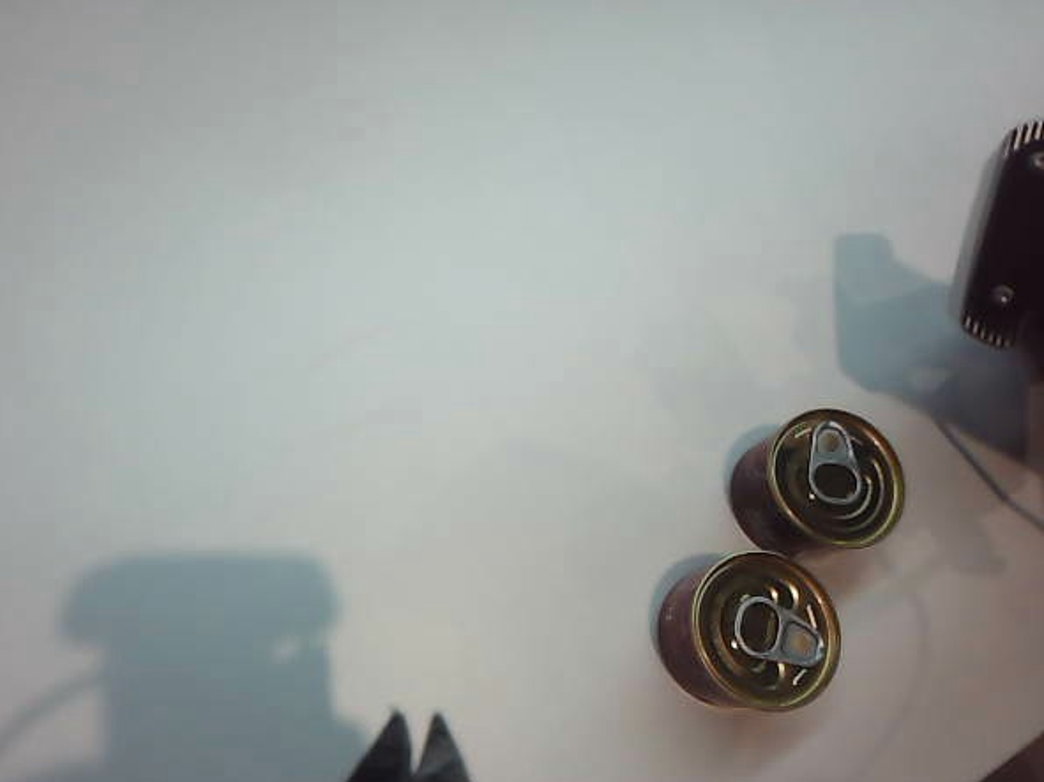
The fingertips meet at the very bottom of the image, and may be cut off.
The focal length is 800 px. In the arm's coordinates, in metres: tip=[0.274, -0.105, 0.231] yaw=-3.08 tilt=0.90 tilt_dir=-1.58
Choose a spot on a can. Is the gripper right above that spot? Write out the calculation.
Can: pixel (748, 631)
Spot straight below the gripper: (405, 752)
Offset right in the image ~ 0.115 m
Offset up in the image ~ 0.042 m
Image right, in the arm's axes = (cos(yaw), sin(yaw)) = (cos(-3.08), sin(-3.08)) = (-0.998, -0.062)
Image up, in the arm's axes = (-sin(yaw), cos(yaw)) = (0.062, -0.998)
Move = offset right * image right + offset up * image up = 0.115 * (-0.998, -0.062) + 0.042 * (0.062, -0.998) = (-0.112, -0.049) m
Goal = tip + move = (0.274, -0.105) + (-0.112, -0.049) = (0.162, -0.154) m
Length of the move = sqrt((-0.112)**2 + (-0.049)**2) = 0.122 m
Lined up (within 0.02 m)? 0.122 >= 0.02, so no
